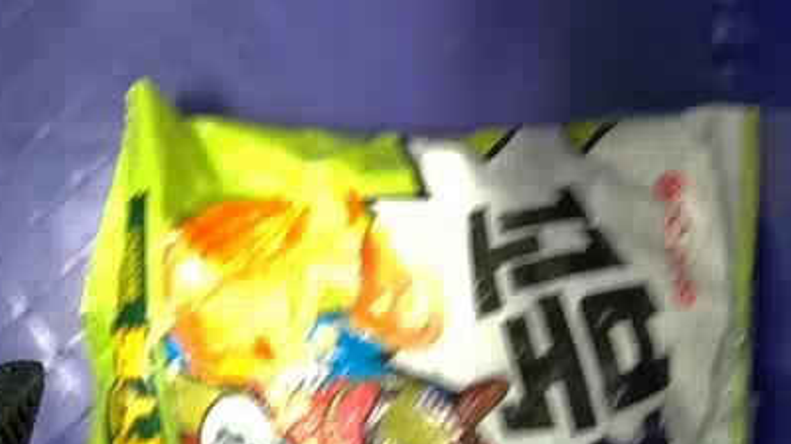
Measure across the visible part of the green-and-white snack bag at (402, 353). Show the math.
Real size: about 23.0 cm
Edges: (86, 341), (750, 368)
Apparent size = sqrt((750 - 86)^2 + (368 - 341)^2) = 665 px
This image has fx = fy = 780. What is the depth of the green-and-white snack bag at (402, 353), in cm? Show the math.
Depth = focal length * real size / apparent size = 780 * 23.0 / 665 = 27.0 cm
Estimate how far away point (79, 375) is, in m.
0.320
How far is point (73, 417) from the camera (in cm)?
31.8
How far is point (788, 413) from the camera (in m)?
0.237
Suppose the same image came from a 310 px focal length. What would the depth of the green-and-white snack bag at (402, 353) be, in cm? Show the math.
Depth = focal length * real size / apparent size = 310 * 23.0 / 665 = 10.7 cm
